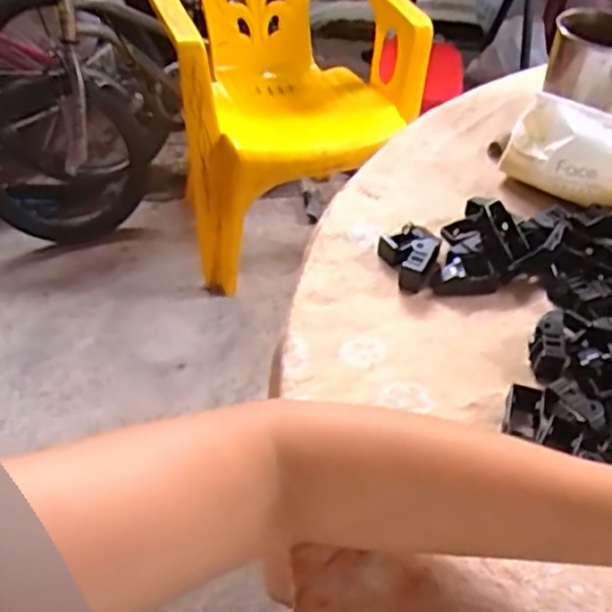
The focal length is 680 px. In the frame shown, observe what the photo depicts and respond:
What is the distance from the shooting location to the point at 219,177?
4.958ft

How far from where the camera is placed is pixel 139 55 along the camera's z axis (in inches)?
65.78

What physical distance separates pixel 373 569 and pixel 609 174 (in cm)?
39.3

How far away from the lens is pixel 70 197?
170.1cm

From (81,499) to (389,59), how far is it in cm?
157.6

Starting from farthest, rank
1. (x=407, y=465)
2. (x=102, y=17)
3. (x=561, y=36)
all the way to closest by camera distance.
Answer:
1. (x=102, y=17)
2. (x=561, y=36)
3. (x=407, y=465)

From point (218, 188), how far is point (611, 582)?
4.282 ft

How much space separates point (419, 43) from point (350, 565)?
4.415 ft

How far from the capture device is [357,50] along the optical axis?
9.121ft

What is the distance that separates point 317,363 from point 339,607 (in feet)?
0.556

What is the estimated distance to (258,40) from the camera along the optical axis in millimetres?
1696

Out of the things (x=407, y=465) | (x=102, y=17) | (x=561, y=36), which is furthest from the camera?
(x=102, y=17)

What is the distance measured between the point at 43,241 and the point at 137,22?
51.9 centimetres

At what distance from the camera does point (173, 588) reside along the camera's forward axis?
0.295m

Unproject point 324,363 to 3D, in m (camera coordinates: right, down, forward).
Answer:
(0.014, 0.040, 0.461)

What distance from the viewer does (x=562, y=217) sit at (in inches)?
21.45

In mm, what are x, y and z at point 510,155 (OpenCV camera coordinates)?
(184, -133, 606)

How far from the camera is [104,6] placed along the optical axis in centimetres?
149.7

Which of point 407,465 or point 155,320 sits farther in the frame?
point 155,320

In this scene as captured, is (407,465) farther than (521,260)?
No

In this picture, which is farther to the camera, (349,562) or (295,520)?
(349,562)

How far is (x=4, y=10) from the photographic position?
1.647 metres

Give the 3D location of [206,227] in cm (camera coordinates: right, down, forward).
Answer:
(-22.0, -17.4, 162.5)
